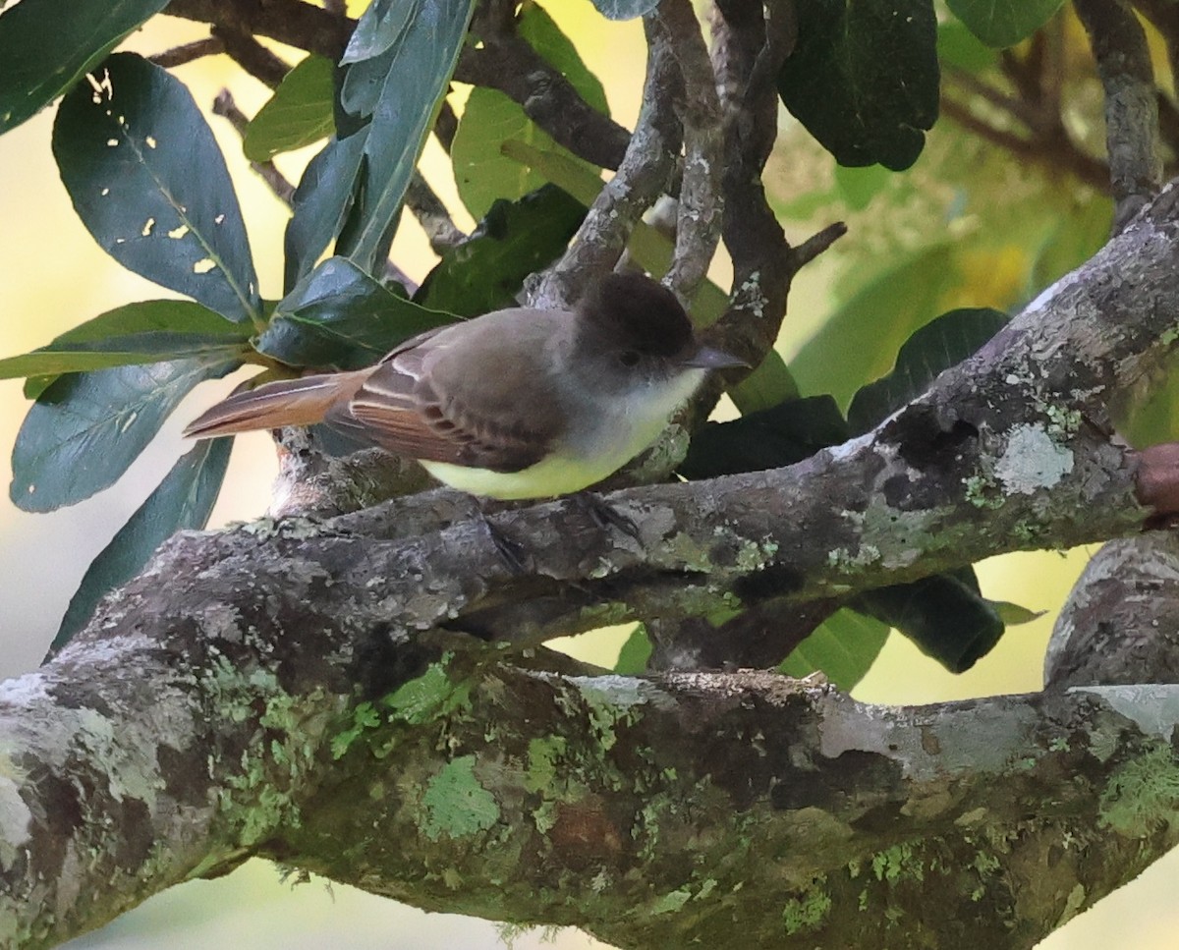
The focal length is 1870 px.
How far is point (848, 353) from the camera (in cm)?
79.4
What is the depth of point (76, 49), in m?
0.575
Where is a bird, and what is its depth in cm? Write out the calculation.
Pixel: (506, 390)
Edges: (185, 432), (742, 362)
Size in the image = √((742 - 185)² + (432 - 362)²) = 561 px
True size ≈ 17.4 cm
Distance = focal length × true size / size in the image = 1870 × 17.4 / 561 = 58.0 cm
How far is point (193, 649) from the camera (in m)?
0.452
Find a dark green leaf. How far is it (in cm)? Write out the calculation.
Pixel: (154, 185)
Edges: (90, 75), (240, 319)
Size in the image = √((240 - 90)² + (319 - 75)²) = 286 px
True size ≈ 9.3 cm
Distance = focal length × true size / size in the image = 1870 × 9.3 / 286 = 60.8 cm
